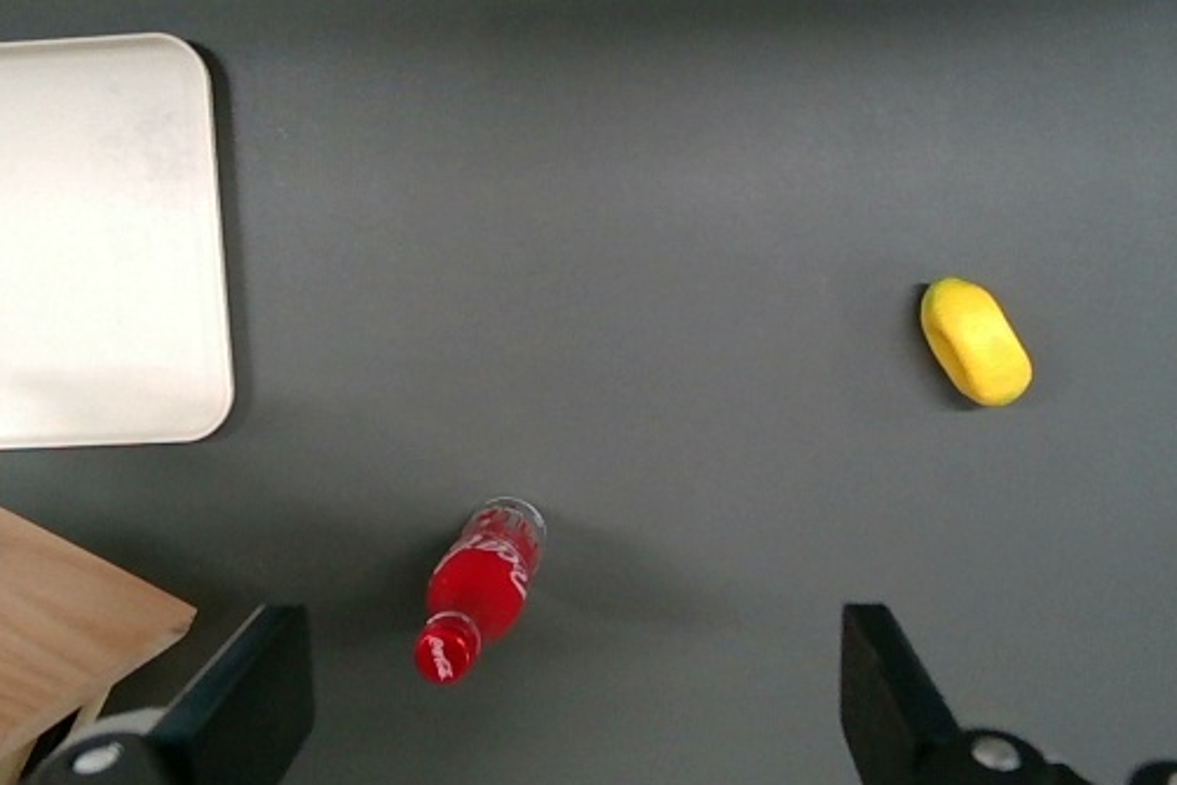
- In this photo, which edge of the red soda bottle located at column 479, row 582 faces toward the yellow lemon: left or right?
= right
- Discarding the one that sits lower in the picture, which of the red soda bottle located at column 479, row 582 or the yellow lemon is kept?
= the yellow lemon
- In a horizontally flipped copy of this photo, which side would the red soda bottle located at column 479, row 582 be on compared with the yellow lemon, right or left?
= right
